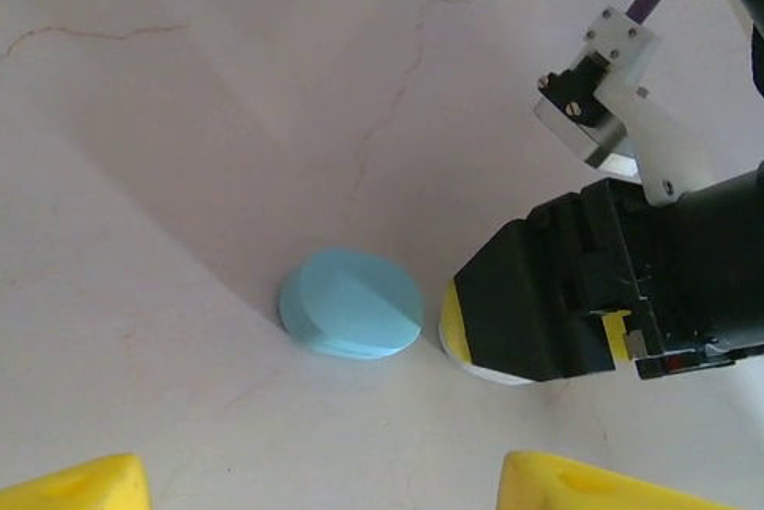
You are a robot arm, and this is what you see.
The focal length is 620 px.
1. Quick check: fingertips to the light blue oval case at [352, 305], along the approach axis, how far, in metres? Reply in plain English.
The approach-axis offset between the TCP and the light blue oval case at [352, 305] is 0.141 m.
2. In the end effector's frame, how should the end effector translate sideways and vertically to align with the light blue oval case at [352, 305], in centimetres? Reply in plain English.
The alignment correction needed for the light blue oval case at [352, 305] in the gripper's frame is 1.3 cm to the right and 5.1 cm down.
